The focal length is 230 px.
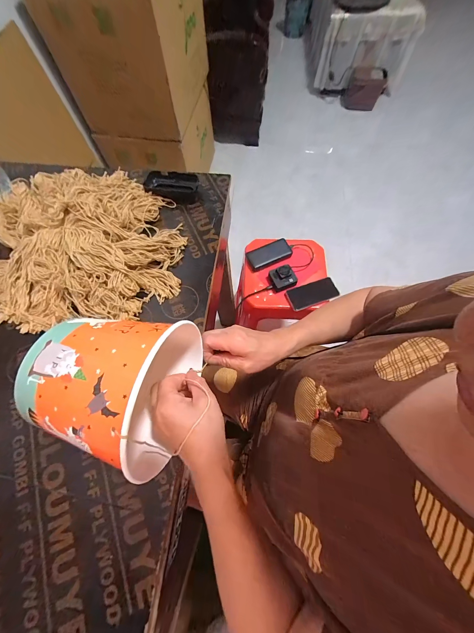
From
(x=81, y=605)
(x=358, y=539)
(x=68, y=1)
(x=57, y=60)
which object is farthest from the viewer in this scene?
(x=57, y=60)

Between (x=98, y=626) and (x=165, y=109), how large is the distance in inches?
52.15

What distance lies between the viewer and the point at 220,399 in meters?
0.52

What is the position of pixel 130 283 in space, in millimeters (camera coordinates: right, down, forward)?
(-173, -54, 376)

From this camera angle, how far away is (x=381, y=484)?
0.17 meters

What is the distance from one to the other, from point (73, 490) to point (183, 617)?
0.72 m

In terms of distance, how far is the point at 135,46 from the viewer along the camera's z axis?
0.72m

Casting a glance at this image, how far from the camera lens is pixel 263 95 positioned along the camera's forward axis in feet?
5.20

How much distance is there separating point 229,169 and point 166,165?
839mm

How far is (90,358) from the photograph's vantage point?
0.695 feet

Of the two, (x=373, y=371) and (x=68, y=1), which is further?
(x=68, y=1)

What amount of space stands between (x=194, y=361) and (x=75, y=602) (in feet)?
0.93

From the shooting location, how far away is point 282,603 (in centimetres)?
22.0

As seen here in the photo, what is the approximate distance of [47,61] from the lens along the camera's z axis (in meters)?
0.80

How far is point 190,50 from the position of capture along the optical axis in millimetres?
899

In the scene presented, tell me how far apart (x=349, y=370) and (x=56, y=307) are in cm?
42.2

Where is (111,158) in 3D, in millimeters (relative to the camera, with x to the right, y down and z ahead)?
(-630, -790, 1161)

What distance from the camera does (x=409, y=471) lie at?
16.5cm

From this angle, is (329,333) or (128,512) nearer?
(128,512)

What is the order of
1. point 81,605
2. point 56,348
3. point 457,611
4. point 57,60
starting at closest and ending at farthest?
point 457,611
point 56,348
point 81,605
point 57,60

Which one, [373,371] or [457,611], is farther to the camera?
[373,371]

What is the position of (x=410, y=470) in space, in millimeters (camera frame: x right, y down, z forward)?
(123, 109, 164)

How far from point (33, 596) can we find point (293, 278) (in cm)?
78.7
